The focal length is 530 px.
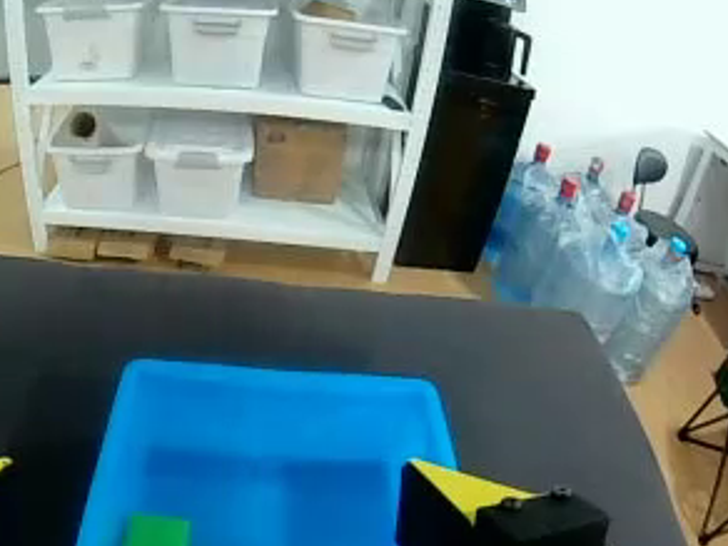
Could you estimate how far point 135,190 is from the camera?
4.850ft

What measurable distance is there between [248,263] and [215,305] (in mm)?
1277

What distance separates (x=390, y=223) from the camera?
163.5 cm

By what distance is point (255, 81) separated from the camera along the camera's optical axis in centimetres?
133.6

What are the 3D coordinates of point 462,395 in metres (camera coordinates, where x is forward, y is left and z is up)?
(0.390, -0.077, -0.091)

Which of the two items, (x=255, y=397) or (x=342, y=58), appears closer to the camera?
(x=255, y=397)

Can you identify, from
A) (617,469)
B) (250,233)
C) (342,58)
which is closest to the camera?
(617,469)

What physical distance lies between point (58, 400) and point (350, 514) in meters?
0.202

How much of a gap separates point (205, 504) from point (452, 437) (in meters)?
0.175

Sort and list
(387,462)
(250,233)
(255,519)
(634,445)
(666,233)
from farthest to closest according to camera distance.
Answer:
(666,233) → (250,233) → (634,445) → (387,462) → (255,519)

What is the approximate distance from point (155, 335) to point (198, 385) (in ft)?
0.425

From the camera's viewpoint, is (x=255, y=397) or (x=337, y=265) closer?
(x=255, y=397)

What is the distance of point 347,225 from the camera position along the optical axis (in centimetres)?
167.7

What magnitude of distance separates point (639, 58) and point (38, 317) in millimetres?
2128

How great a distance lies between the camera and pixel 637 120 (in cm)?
188.2

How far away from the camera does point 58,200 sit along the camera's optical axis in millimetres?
1443

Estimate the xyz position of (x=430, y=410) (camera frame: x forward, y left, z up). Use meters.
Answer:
(0.275, -0.037, -0.072)

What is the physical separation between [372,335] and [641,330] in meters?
1.346

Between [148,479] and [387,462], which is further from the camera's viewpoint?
[387,462]

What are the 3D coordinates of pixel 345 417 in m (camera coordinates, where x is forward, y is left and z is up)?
(0.286, 0.009, -0.080)

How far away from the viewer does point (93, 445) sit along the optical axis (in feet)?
0.918

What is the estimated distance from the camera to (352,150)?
1.831 metres

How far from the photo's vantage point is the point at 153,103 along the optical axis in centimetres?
127.6
